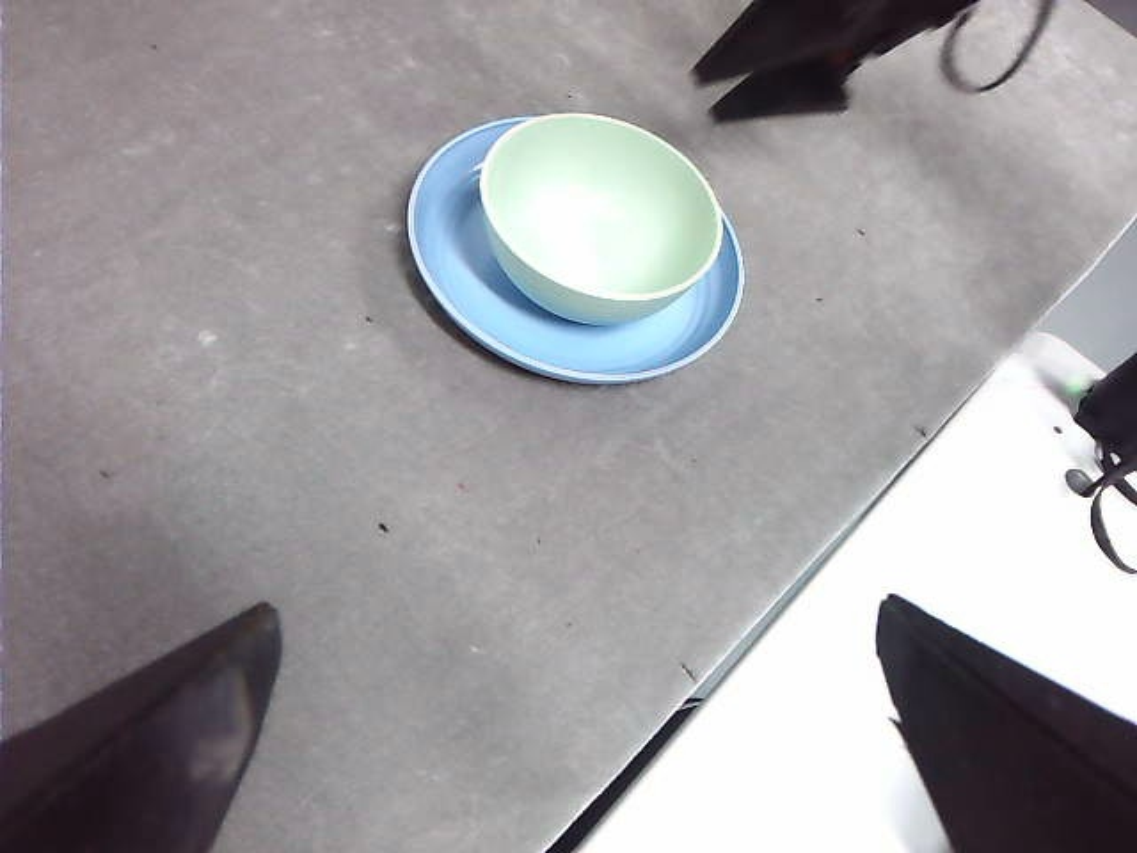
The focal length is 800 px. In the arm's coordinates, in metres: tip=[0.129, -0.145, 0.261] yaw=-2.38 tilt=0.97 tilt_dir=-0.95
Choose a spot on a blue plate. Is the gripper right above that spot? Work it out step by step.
Blue plate: pixel (658, 345)
Spot straight below the gripper: (469, 843)
Error right in the image ≈ 0.088 m
Error up in the image ≈ 0.255 m
Image right, in the arm's axes = (cos(yaw), sin(yaw)) = (cos(-2.38), sin(-2.38)) = (-0.724, -0.690)
Image up, in the arm's axes = (-sin(yaw), cos(yaw)) = (0.690, -0.724)
Move = error right × image right + error up × image up = 0.088 × (-0.724, -0.690) + 0.255 × (0.690, -0.724) = (0.112, -0.245) m
New position = tip + move = (0.129, -0.145) + (0.112, -0.245) = (0.241, -0.390) m
Length of the move = √(0.112² + (-0.245)²) = 0.269 m
Lined up (within 0.02 m)? 0.269 ≥ 0.02, so no
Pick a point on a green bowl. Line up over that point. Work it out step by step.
Green bowl: pixel (606, 221)
Spot straight below the gripper: (469, 843)
Error right in the image ≈ 0.058 m
Error up in the image ≈ 0.342 m
Image right, in the arm's axes = (cos(yaw), sin(yaw)) = (cos(-2.38), sin(-2.38)) = (-0.724, -0.690)
Image up, in the arm's axes = (-sin(yaw), cos(yaw)) = (0.690, -0.724)
Move = error right × image right + error up × image up = 0.058 × (-0.724, -0.690) + 0.342 × (0.690, -0.724) = (0.194, -0.288) m
New position = tip + move = (0.129, -0.145) + (0.194, -0.288) = (0.323, -0.433) m
Length of the move = √(0.194² + (-0.288)²) = 0.347 m
Lined up before the move (within 0.02 m)? 0.347 ≥ 0.02, so no
